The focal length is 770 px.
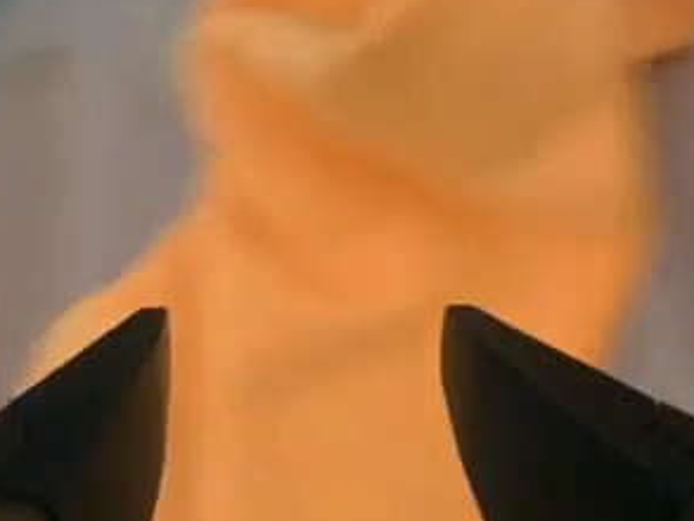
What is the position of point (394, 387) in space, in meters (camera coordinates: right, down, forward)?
(0.012, 0.033, 0.211)

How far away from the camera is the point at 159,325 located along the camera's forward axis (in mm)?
97

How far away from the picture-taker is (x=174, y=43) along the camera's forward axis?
0.272m

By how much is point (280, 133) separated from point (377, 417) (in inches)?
3.32

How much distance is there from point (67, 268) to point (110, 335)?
17.6 centimetres

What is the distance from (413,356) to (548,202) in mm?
54

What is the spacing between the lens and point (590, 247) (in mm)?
211

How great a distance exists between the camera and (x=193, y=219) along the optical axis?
0.235 meters

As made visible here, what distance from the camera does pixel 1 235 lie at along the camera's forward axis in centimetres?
26.5

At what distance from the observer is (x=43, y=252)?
25.9 centimetres

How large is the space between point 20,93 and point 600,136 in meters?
0.206

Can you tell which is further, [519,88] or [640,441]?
[519,88]

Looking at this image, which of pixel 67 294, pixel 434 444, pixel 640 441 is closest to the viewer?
pixel 640 441

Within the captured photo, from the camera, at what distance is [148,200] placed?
25.7 cm

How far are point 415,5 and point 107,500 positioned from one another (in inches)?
6.75

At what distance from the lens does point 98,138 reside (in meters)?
0.267

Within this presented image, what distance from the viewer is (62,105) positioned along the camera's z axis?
0.274 m

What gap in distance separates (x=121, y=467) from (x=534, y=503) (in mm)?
43

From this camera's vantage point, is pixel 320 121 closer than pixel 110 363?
No

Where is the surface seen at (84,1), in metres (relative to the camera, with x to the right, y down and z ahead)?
(-0.103, -0.102, 0.284)

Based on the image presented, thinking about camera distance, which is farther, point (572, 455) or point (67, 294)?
point (67, 294)

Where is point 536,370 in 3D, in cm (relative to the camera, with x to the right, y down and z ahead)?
(2.0, 1.2, 8.8)

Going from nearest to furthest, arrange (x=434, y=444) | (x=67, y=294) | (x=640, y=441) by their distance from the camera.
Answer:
(x=640, y=441)
(x=434, y=444)
(x=67, y=294)
